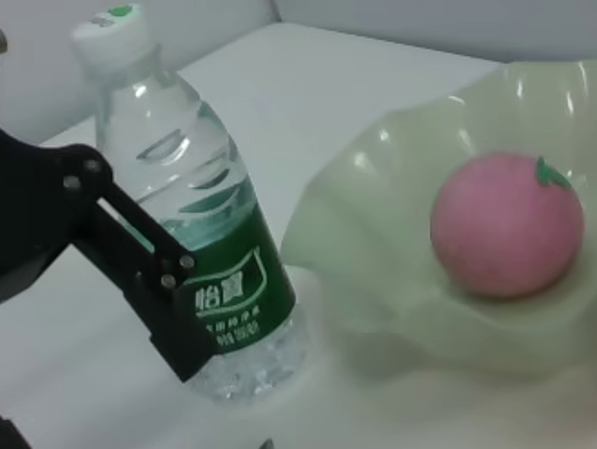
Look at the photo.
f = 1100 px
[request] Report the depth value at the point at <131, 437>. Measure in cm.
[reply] ~49.0 centimetres
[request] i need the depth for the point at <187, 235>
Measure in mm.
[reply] ~444 millimetres
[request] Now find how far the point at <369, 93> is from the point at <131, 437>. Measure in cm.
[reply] ~34.0 centimetres
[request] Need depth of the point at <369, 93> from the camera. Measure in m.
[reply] ~0.748 metres
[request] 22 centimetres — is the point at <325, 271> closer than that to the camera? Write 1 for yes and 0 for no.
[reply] 0
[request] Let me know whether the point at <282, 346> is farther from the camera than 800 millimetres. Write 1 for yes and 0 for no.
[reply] 0
